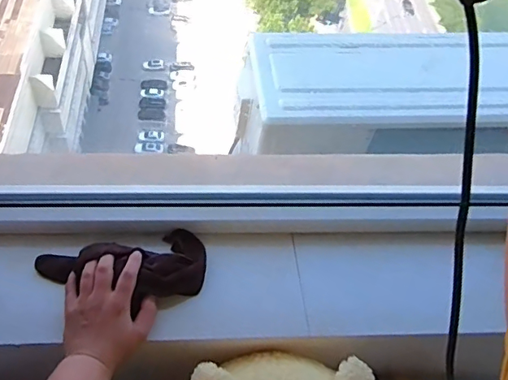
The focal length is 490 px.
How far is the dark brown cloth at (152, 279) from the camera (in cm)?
63.6
